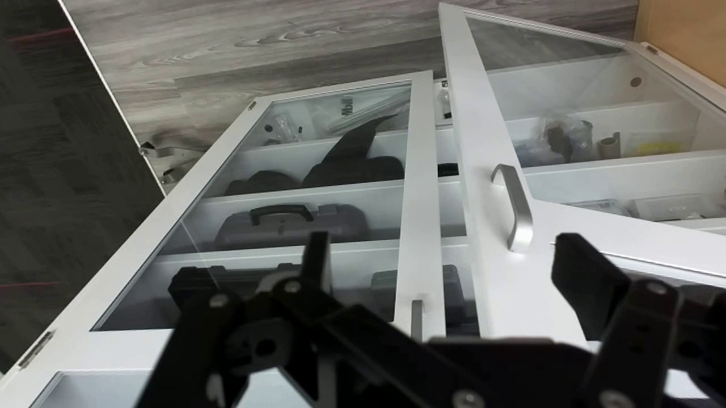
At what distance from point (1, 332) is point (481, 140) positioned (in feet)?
11.51

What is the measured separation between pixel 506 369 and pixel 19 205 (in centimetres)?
265.5

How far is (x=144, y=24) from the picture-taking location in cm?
145.6

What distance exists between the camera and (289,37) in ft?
4.68

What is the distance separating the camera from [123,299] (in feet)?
2.31

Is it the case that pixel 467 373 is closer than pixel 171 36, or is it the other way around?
pixel 467 373

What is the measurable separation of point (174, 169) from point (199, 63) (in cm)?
50.7

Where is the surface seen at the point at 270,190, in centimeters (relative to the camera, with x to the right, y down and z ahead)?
(-24.1, -3.7, 106.1)

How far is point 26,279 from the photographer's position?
7.883 ft

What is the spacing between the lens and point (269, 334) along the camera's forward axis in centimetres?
11.2

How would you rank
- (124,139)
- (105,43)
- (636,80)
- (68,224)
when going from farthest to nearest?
(68,224) → (124,139) → (105,43) → (636,80)

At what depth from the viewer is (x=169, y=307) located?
807mm

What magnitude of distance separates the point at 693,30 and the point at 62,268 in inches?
114.71

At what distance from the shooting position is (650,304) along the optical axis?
4.28 inches

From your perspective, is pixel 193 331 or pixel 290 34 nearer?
pixel 193 331

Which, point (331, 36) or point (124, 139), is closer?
point (331, 36)

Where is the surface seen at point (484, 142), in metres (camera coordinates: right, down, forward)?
(0.137, -0.072, 0.478)

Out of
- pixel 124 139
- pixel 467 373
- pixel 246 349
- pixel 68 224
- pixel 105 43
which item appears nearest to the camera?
pixel 467 373

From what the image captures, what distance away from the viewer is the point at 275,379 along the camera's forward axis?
20.80 inches

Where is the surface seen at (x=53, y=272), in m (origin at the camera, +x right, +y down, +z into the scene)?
(-1.759, 0.379, 2.348)

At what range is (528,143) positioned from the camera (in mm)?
1056

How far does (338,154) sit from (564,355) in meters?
1.06

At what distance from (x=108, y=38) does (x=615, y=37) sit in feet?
5.72
